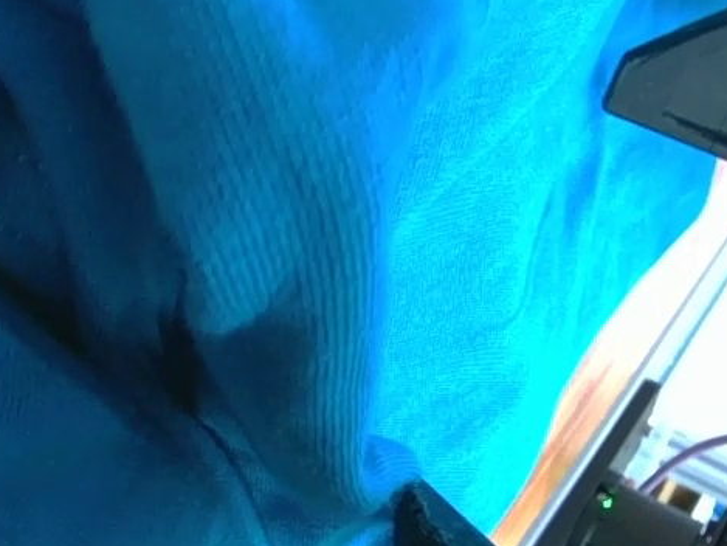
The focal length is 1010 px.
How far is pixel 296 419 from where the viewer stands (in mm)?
102

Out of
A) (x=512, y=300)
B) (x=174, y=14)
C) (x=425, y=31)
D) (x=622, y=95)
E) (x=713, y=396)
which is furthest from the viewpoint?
(x=713, y=396)

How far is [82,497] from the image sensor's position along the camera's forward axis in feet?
0.314

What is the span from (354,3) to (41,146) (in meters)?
0.036

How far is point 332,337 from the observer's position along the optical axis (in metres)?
0.100

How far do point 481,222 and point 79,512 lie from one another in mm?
93

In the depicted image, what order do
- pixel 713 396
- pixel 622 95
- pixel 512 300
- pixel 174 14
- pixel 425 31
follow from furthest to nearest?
pixel 713 396 > pixel 622 95 > pixel 512 300 > pixel 425 31 > pixel 174 14

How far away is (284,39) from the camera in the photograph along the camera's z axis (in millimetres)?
93

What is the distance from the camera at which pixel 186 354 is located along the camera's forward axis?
10.2cm

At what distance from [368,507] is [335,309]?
0.030m

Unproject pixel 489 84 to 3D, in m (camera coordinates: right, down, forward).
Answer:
(0.018, -0.027, 0.151)

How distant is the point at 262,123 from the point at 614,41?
133 mm

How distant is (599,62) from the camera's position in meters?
0.202

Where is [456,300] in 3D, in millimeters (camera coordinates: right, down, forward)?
(15, 5, 170)

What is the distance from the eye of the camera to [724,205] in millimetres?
605

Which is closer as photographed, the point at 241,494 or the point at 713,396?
the point at 241,494

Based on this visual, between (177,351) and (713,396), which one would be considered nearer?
(177,351)

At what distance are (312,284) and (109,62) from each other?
0.028 m

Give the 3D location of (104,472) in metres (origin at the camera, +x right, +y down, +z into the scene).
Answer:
(-0.026, 0.020, 0.097)

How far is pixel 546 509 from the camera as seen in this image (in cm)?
53.0

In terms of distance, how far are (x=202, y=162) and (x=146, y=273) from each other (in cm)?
1.4

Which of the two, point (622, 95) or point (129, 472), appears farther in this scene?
point (622, 95)

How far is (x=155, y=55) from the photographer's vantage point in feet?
0.292
